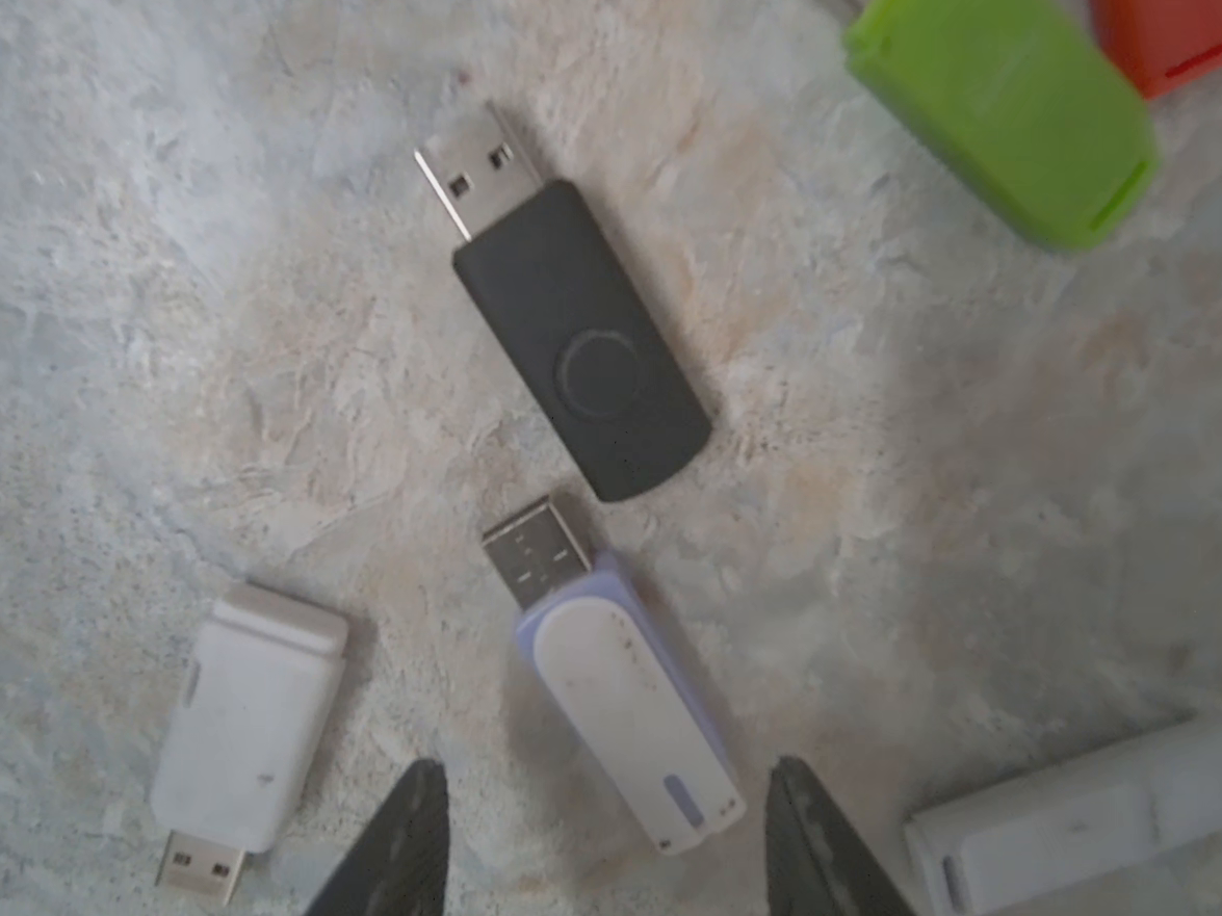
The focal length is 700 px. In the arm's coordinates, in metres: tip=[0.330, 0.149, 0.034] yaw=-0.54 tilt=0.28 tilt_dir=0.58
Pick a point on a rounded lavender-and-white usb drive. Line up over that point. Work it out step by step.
Rounded lavender-and-white usb drive: at (628, 691)
Going straight down, the gripper lands at: (594, 711)
Error right in the image ≈ 0.005 m
Error up in the image ≈ 0.003 m
Image right, in the arm's axes = (cos(yaw), sin(yaw)) = (cos(-0.54), sin(-0.54)) = (0.858, -0.514)
Image up, in the arm's axes = (-sin(yaw), cos(yaw)) = (0.514, 0.858)
Move = error right · image right + error up · image up = 0.005 · (0.858, -0.514) + 0.003 · (0.514, 0.858) = (0.006, 0.000) m
New position = tip + move = (0.330, 0.149) + (0.006, 0.000) = (0.336, 0.149) m
Distance to move = √(0.006² + 0.000²) = 0.006 m
Already lined up (within 0.02 m)? 0.006 < 0.02, so yes
